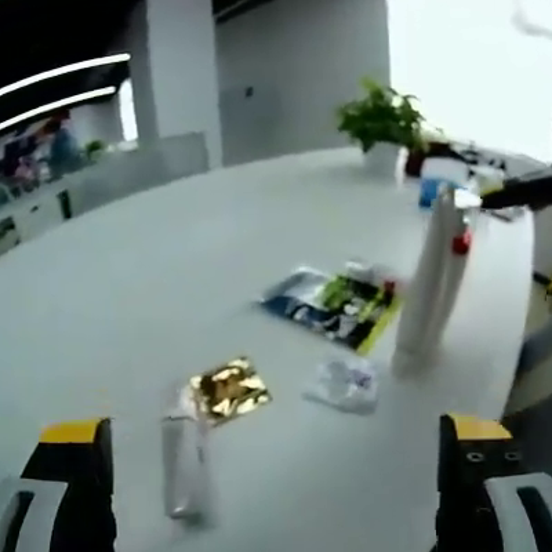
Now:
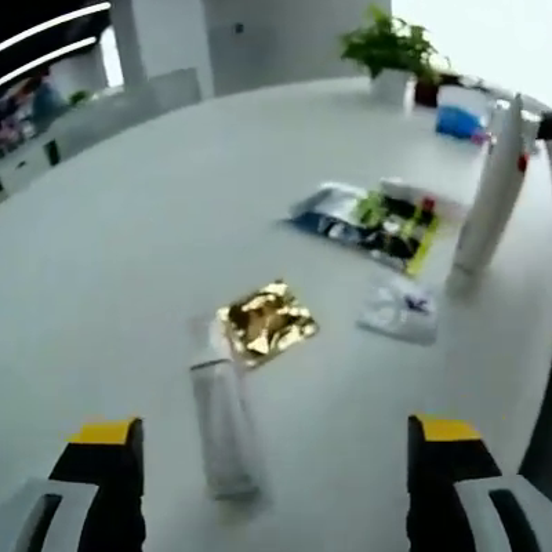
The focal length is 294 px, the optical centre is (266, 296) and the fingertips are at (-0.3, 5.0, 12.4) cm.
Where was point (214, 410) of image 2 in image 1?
[177, 453]
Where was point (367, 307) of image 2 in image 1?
[315, 381]
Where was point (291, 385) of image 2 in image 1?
[243, 442]
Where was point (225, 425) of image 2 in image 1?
[184, 465]
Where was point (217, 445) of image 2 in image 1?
[177, 480]
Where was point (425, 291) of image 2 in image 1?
[371, 369]
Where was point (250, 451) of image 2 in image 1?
[203, 488]
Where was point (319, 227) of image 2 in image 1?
[287, 309]
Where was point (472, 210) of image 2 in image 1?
[410, 296]
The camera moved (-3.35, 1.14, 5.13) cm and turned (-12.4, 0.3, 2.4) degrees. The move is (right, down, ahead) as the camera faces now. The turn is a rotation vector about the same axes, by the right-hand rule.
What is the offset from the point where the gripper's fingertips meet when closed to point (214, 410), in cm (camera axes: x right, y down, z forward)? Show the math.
In image 1: (177, 453)
Lens distortion: too large to triangulate
Depth by eye ≈ 15.3 cm
Right of the camera ≈ -2.9 cm
Down from the camera ≈ 6.4 cm
From the fingertips = (right, down, depth) - fingertips = (-2.9, 6.4, 15.3) - (-0.3, 5.0, 12.4) = (-2.6, 1.4, 2.9) cm
Between the fingers? no
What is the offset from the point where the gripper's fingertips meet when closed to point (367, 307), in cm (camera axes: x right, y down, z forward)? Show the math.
In image 1: (315, 381)
Lens distortion: small
Without the rotation = (315, 381) rotated by (12.4, -0.3, -2.4) degrees = (314, 313)
Shift in x = 314 - 367 = -53 px
Pixels from centre = 314 - 266 = 48 px
Depth = (focal length * move right - pixels from centre * move ahead) / shift = (294 * (-3.35) - 48 * 5.13) / (-53) = (-984.9 - 246.24) / (-53) = -1231.14 / (-53) = 23.2 cm
Right of the camera ≈ 8.4 cm
Down from the camera ≈ 0.9 cm
From the fingertips = (right, down, depth) - fingertips = (8.4, 0.9, 23.2) - (-0.3, 5.0, 12.4) = (8.7, -4.1, 10.8) cm
Between the fingers? no
